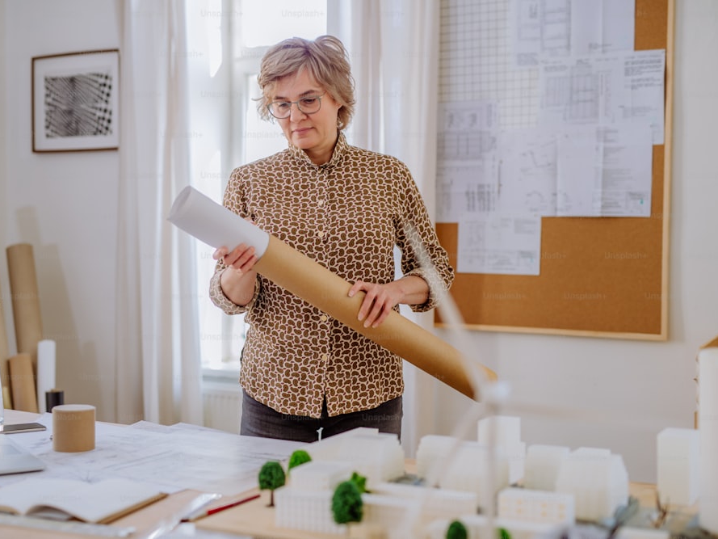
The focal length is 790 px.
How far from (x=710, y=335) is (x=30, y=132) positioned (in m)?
3.34

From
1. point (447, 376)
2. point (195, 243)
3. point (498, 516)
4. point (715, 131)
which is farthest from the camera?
point (195, 243)

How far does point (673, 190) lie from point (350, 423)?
153 centimetres

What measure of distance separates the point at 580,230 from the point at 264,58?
1.43 meters

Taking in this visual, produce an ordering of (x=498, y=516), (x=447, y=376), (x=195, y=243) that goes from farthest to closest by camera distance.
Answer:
(x=195, y=243) → (x=447, y=376) → (x=498, y=516)

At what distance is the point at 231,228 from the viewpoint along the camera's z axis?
1605mm

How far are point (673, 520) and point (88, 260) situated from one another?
11.0 feet

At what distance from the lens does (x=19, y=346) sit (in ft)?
12.1

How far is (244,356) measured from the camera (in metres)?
2.17

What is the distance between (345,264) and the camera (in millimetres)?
2035

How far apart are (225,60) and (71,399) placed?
1.90 m

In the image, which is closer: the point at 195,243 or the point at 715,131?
the point at 715,131

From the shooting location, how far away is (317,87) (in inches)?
79.7

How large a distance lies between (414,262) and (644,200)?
109 centimetres

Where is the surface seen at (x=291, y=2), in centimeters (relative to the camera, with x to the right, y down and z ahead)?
(-31, -120, 354)

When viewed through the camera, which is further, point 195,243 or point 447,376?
point 195,243

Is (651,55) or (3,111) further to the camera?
(3,111)

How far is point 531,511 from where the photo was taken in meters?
1.17

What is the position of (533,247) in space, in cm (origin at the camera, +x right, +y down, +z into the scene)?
(66, -8, 299)

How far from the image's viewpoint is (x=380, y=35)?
3151 millimetres

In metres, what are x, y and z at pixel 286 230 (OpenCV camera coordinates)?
(-0.19, -0.10, 2.04)

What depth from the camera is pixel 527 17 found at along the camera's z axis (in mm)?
2953

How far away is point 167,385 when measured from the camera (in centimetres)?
363
